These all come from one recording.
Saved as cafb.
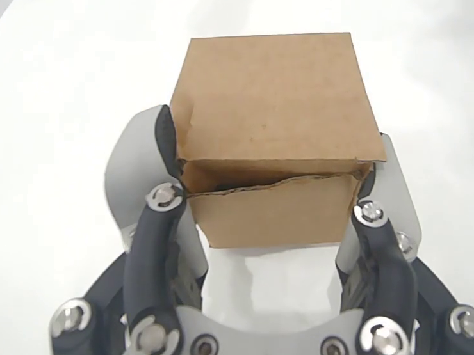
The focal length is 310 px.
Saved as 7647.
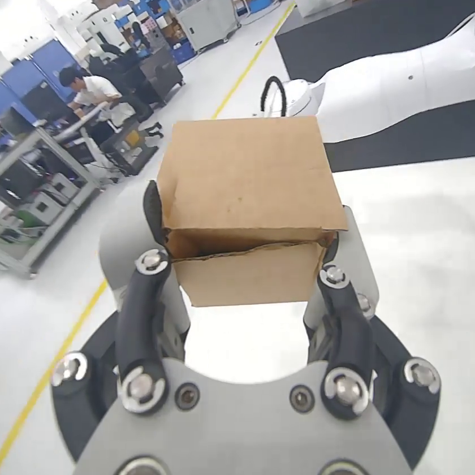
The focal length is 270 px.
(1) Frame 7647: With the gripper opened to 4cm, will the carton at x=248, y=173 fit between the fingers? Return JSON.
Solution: {"answer": false}
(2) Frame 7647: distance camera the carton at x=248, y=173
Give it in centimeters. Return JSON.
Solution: {"answer_cm": 12.4}
